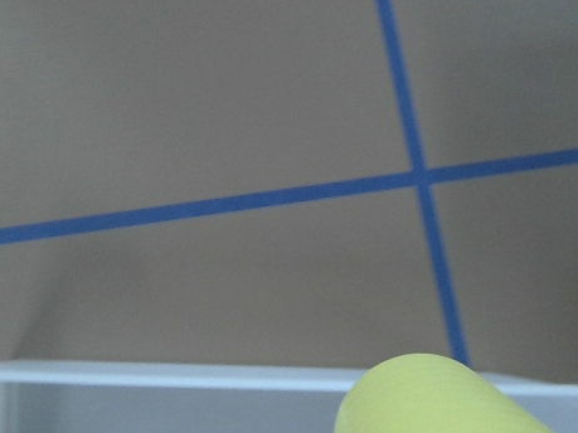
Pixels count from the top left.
<question>how far away is the spot at pixel (251, 224) from the camera in this shot
Answer in inches. Round it.</question>
<answer>The spot at pixel (251, 224) sits about 13 inches away.</answer>
<question>So how far is the spot at pixel (178, 121) from the spot at pixel (348, 35) in inches? Round it.</question>
<answer>approx 4 inches</answer>
<question>Quick one: depth of the spot at pixel (90, 120) in inches? Round it.</question>
<answer>The spot at pixel (90, 120) sits about 14 inches away.</answer>
<question>What distance is there between the spot at pixel (90, 120) and the spot at pixel (251, 224) in inches? Round it.</question>
<answer>I'd say 4 inches.</answer>
<question>What is the distance between the spot at pixel (90, 131) and the spot at pixel (9, 306), measured point to point in inches? Round it.</question>
<answer>About 4 inches apart.</answer>
<question>Depth of the spot at pixel (90, 131) from the viewer in inches? Round it.</question>
<answer>I'd estimate 14 inches.</answer>
<question>Range to the spot at pixel (178, 121) in inches? Round it.</question>
<answer>It's 14 inches away.</answer>
